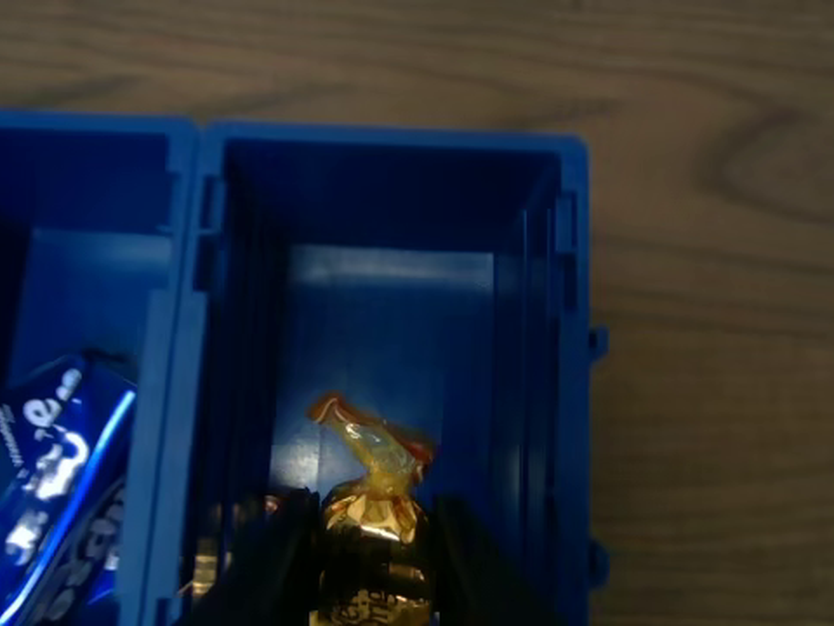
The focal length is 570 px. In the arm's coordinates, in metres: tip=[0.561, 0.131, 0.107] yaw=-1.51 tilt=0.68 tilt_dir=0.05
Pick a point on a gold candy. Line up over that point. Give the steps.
Gold candy: pixel (374, 506)
Where the gripper would land: (386, 493)
Offset right in the image: about -0.001 m
Offset up in the image: about -0.001 m
Image right, in the arm's axes = (cos(yaw), sin(yaw)) = (cos(-1.51), sin(-1.51)) = (0.061, -0.998)
Image up, in the arm's axes = (-sin(yaw), cos(yaw)) = (0.998, 0.061)
Move = offset right * image right + offset up * image up = -0.001 * (0.061, -0.998) + (-0.001) * (0.998, 0.061) = (-0.001, 0.001) m
Goal = tip + move = (0.561, 0.131) + (-0.001, 0.001) = (0.560, 0.132) m
Distance to move = sqrt((-0.001)^2 + 0.001^2) = 0.001 m
Already lined up (within 0.02 m)? 0.001 < 0.02, so yes
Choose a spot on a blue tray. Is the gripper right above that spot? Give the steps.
Blue tray: pixel (188, 261)
Where the gripper would land: (386, 493)
Offset right in the image: about -0.051 m
Offset up in the image: about 0.052 m
Image right, in the arm's axes = (cos(yaw), sin(yaw)) = (cos(-1.51), sin(-1.51)) = (0.061, -0.998)
Image up, in the arm's axes = (-sin(yaw), cos(yaw)) = (0.998, 0.061)
Move = offset right * image right + offset up * image up = -0.051 * (0.061, -0.998) + 0.052 * (0.998, 0.061) = (0.049, 0.054) m
Goal = tip + move = (0.561, 0.131) + (0.049, 0.054) = (0.610, 0.185) m
Distance to move = sqrt(0.049^2 + 0.054^2) = 0.073 m
Lined up (within 0.02 m)? 0.073 >= 0.02, so no
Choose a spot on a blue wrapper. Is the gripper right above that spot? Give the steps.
Blue wrapper: pixel (49, 470)
Where the gripper would land: (386, 493)
Offset right in the image: about -0.101 m
Offset up in the image: about -0.004 m
Image right, in the arm's axes = (cos(yaw), sin(yaw)) = (cos(-1.51), sin(-1.51)) = (0.061, -0.998)
Image up, in the arm's axes = (-sin(yaw), cos(yaw)) = (0.998, 0.061)
Move = offset right * image right + offset up * image up = -0.101 * (0.061, -0.998) + (-0.004) * (0.998, 0.061) = (-0.010, 0.101) m
Goal = tip + move = (0.561, 0.131) + (-0.010, 0.101) = (0.551, 0.232) m
Distance to move = sqrt((-0.010)^2 + 0.101^2) = 0.101 m
Lined up (within 0.02 m)? 0.101 >= 0.02, so no
